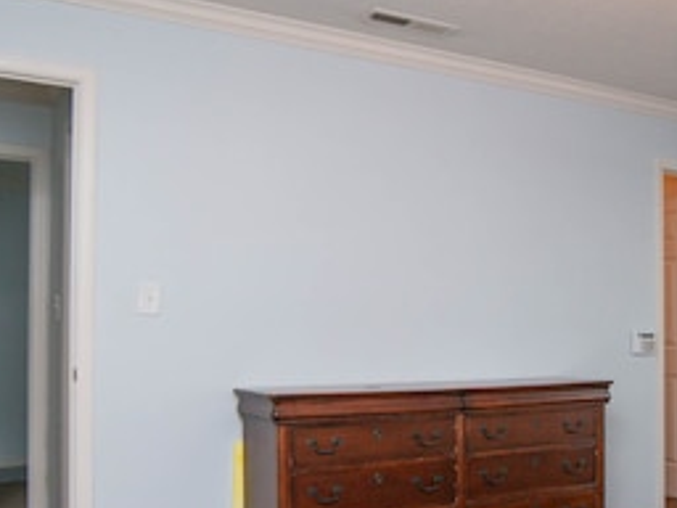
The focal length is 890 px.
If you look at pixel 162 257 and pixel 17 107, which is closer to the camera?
pixel 162 257

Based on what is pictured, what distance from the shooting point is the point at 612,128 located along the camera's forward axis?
486 cm

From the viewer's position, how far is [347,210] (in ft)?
13.7

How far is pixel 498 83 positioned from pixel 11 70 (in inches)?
85.9

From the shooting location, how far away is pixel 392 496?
11.9 feet

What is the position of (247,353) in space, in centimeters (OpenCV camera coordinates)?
(-37, 43, 395)

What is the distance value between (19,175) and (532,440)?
15.7ft

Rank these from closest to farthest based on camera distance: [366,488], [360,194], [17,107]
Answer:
[366,488], [360,194], [17,107]

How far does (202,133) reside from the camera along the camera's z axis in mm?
3933

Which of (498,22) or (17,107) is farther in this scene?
(17,107)

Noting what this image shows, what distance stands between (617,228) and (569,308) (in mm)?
566

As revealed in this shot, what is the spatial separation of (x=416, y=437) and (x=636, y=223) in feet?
6.75

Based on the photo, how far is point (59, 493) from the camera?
4.88 m

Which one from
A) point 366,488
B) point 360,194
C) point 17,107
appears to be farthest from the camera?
point 17,107

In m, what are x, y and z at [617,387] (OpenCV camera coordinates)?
(1.54, 0.74, 4.75)

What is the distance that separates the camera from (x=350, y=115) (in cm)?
422

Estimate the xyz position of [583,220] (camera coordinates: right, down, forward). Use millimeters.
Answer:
(1335, -184, 4743)

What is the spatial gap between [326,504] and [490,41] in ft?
7.15

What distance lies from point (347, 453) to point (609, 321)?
1.95 meters

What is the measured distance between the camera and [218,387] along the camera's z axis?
3887 mm

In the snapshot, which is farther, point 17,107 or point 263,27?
point 17,107

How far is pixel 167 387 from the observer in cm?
381

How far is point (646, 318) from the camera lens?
487cm
